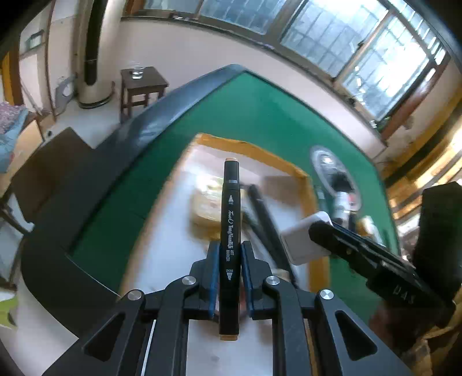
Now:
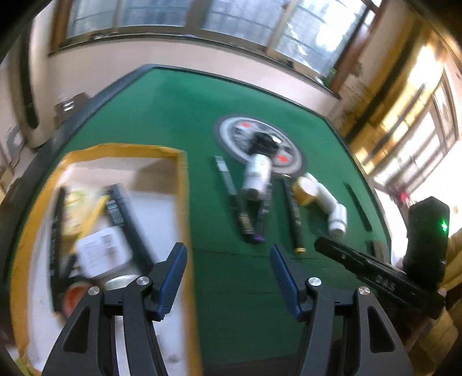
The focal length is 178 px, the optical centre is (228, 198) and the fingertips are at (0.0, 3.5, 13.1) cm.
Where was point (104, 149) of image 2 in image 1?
[243, 146]
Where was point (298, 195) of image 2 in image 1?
[361, 231]
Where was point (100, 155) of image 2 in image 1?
[236, 150]
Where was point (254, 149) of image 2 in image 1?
[336, 184]
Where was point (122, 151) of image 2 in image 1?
[261, 157]
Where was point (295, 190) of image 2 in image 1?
[359, 226]
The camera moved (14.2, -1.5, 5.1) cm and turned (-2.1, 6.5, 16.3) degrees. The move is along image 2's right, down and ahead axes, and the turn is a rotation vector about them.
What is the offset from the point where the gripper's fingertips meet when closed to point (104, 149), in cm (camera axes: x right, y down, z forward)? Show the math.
In image 1: (243, 146)
Lens distortion: too large to triangulate
Estimated depth ≈ 19.2 cm
Right of the camera ≈ -16.9 cm
Down from the camera ≈ -6.8 cm
From the fingertips = (right, down, depth) - fingertips = (-16.9, -6.8, 19.2) - (0.0, 3.5, 13.1) = (-16.9, -10.3, 6.1) cm
Would closing now pinch that exact spot? no
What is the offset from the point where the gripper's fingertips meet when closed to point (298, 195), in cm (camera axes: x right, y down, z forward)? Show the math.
In image 1: (361, 231)
Lens distortion: too large to triangulate
Estimated depth ≈ 28.6 cm
Right of the camera ≈ 12.0 cm
Down from the camera ≈ -0.5 cm
From the fingertips = (right, down, depth) - fingertips = (12.0, -0.5, 28.6) - (0.0, 3.5, 13.1) = (12.0, -4.0, 15.5) cm
Would closing now pinch that exact spot? no
